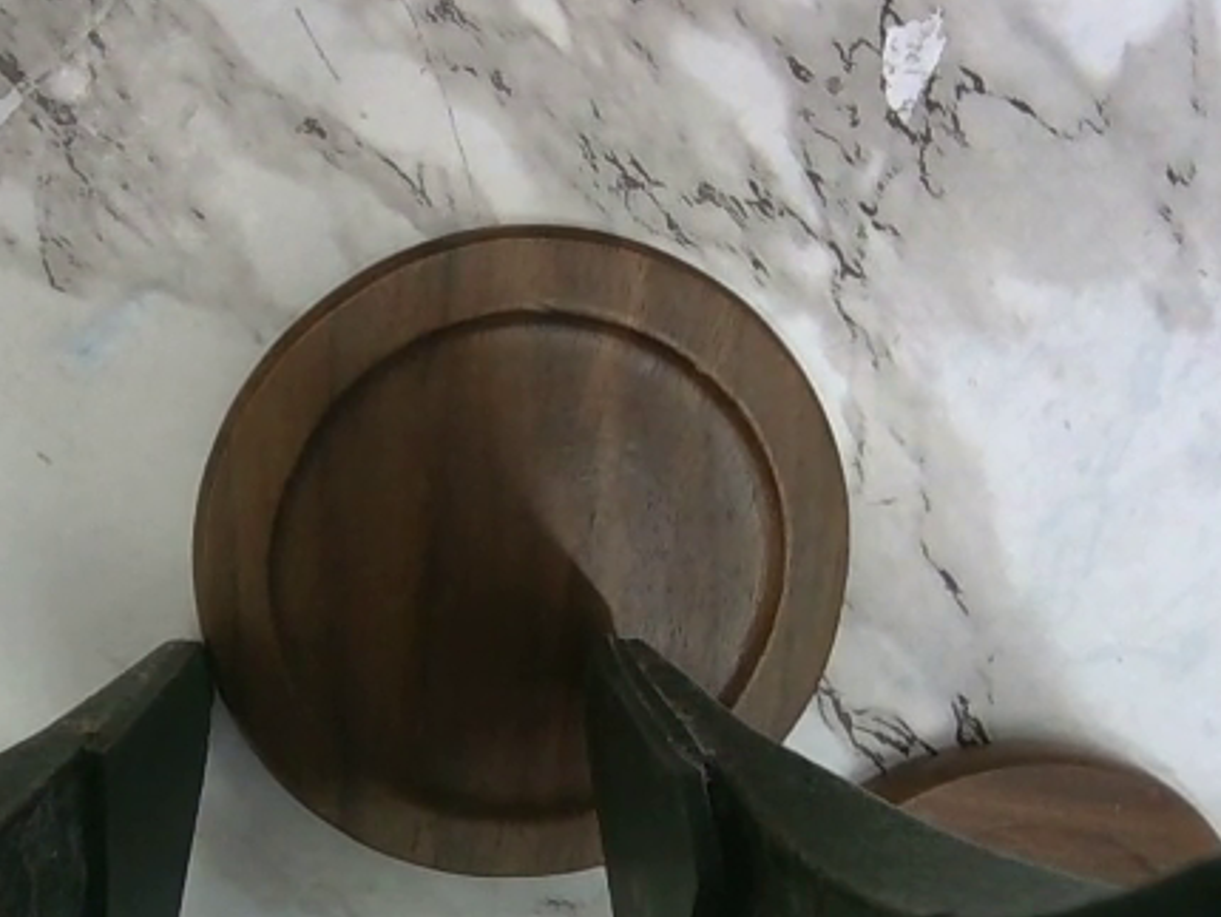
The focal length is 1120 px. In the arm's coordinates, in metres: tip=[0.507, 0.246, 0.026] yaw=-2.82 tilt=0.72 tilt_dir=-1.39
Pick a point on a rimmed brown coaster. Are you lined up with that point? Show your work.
Rimmed brown coaster: at (529, 444)
Where the gripper would land if lowered straight down: (396, 653)
Gap right in the picture ≈ 0.018 m
Gap up in the picture ≈ 0.028 m
Picture right, in the arm's axes = (cos(yaw), sin(yaw)) = (cos(-2.82), sin(-2.82)) = (-0.949, -0.316)
Picture up, in the arm's axes = (-sin(yaw), cos(yaw)) = (0.316, -0.949)
Move = gap right · picture right + gap up · picture up = 0.018 · (-0.949, -0.316) + 0.028 · (0.316, -0.949) = (-0.008, -0.032) m
New position = tip + move = (0.507, 0.246) + (-0.008, -0.032) = (0.499, 0.214) m
Distance to move = √((-0.008)² + (-0.032)²) = 0.033 m
Lined up (within 0.02 m)? 0.033 ≥ 0.02, so no
